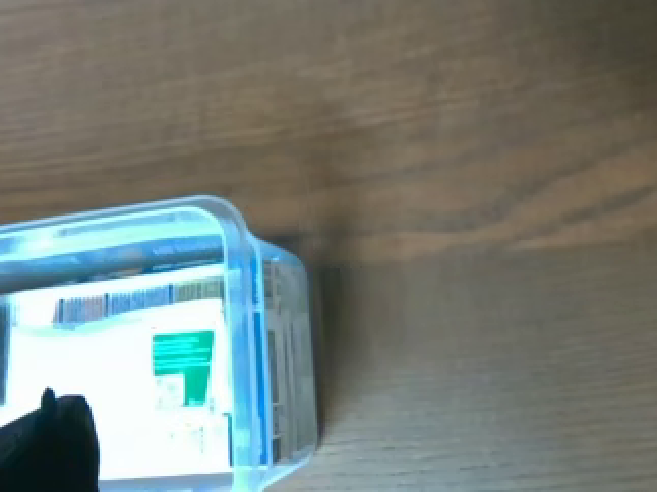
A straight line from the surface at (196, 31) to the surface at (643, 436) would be 33.7 centimetres long.
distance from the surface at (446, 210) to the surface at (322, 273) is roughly 7.5 centimetres
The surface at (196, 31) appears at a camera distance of 41.2 centimetres.
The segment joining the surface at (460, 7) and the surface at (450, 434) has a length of 22.7 centimetres.
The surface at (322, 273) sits 36.1 centimetres from the camera.
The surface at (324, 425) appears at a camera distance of 34.9 centimetres.
